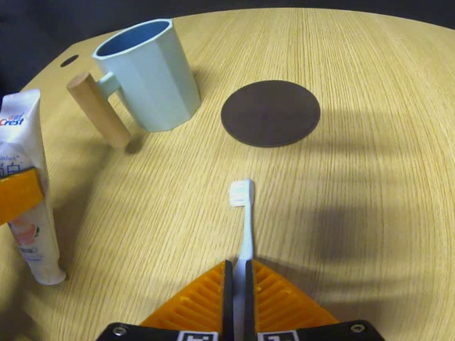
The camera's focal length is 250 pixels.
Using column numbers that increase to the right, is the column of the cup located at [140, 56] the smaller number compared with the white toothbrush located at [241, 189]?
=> Yes
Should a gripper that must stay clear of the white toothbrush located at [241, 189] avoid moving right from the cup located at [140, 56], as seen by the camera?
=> Yes
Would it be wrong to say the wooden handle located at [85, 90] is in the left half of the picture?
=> No
